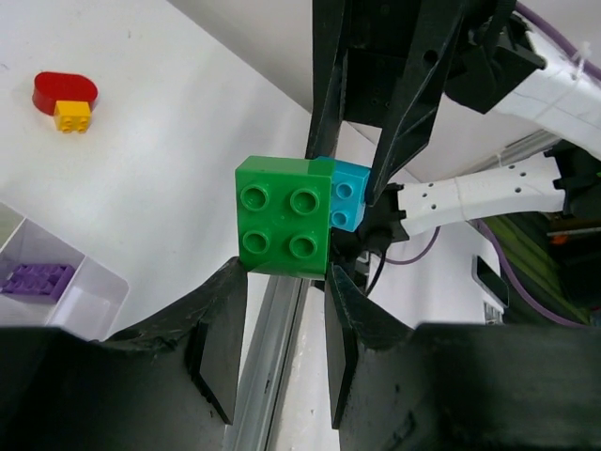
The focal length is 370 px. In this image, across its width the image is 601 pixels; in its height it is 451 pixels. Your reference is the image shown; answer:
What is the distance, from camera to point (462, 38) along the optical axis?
0.884 feet

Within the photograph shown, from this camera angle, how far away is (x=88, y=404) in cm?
4.3

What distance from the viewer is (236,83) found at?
641 millimetres

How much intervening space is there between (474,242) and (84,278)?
90.6 cm

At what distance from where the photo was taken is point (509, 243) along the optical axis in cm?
319.9

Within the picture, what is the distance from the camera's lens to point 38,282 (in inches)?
12.89

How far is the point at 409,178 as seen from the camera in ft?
2.829

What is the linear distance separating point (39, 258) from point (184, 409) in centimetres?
34.3

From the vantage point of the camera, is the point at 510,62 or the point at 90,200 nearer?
the point at 510,62

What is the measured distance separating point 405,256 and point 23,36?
0.693m

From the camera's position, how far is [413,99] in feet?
0.625

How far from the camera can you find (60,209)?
398 mm

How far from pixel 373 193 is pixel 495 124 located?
0.654 metres

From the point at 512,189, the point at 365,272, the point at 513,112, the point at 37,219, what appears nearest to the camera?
the point at 513,112

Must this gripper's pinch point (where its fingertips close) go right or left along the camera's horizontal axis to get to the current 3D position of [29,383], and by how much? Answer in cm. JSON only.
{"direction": "left", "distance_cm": 1.9}

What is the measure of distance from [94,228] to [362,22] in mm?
356

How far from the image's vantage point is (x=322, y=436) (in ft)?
1.593

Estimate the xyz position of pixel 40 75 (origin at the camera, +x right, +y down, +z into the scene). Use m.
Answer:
(-0.289, -0.170, 0.405)

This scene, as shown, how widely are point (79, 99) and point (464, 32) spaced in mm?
407

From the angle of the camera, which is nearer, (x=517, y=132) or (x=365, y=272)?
(x=365, y=272)

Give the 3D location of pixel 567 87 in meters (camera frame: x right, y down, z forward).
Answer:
(0.229, -0.121, 0.312)

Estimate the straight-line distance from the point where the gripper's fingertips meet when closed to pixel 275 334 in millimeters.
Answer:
384

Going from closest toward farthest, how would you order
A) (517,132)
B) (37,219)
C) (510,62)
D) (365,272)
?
(510,62) → (37,219) → (365,272) → (517,132)

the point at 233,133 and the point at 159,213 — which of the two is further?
the point at 233,133

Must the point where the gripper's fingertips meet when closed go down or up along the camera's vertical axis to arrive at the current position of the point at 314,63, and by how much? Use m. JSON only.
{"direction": "up", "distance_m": 0.108}

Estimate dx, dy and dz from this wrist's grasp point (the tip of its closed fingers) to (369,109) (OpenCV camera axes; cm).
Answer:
(5.2, -9.7, 9.8)

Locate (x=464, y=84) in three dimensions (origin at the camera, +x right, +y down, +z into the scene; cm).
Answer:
(13.0, -11.5, 29.1)
